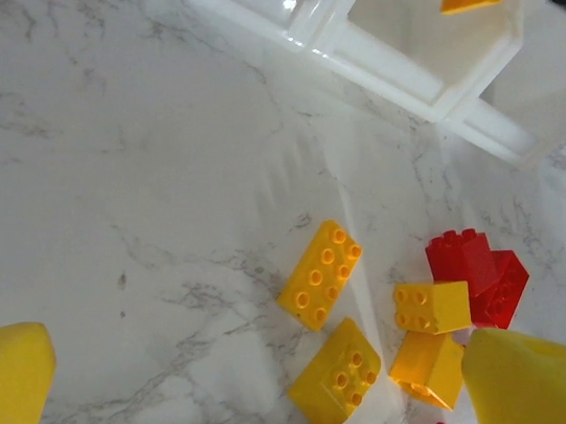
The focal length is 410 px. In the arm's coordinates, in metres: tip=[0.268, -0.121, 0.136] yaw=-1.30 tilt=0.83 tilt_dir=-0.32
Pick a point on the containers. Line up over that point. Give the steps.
Containers: at (390, 70)
Where the gripper would land: (126, 308)
Error right in the picture: about 0.145 m
Error up in the picture: about 0.147 m
Picture right, in the arm's axes = (cos(yaw), sin(yaw)) = (cos(-1.30), sin(-1.30)) = (0.267, -0.964)
Picture up, in the arm's axes = (-sin(yaw), cos(yaw)) = (0.964, 0.267)
Move = error right * picture right + error up * picture up = 0.145 * (0.267, -0.964) + 0.147 * (0.964, 0.267) = (0.180, -0.101) m
New position = tip + move = (0.268, -0.121) + (0.180, -0.101) = (0.448, -0.222) m
Distance to move = sqrt(0.180^2 + (-0.101)^2) = 0.206 m
Lined up before the move (within 0.02 m)? 0.206 >= 0.02, so no
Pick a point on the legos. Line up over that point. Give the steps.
Legos: at (321, 274)
Where the gripper would land: (126, 308)
Error right in the picture: about 0.110 m
Error up in the picture: about 0.018 m
Picture right, in the arm's axes = (cos(yaw), sin(yaw)) = (cos(-1.30), sin(-1.30)) = (0.267, -0.964)
Picture up, in the arm's axes = (-sin(yaw), cos(yaw)) = (0.964, 0.267)
Move = error right * picture right + error up * picture up = 0.110 * (0.267, -0.964) + 0.018 * (0.964, 0.267) = (0.047, -0.101) m
New position = tip + move = (0.268, -0.121) + (0.047, -0.101) = (0.315, -0.222) m
Distance to move = sqrt(0.047^2 + (-0.101)^2) = 0.111 m
Lined up before the move (within 0.02 m)? 0.111 >= 0.02, so no
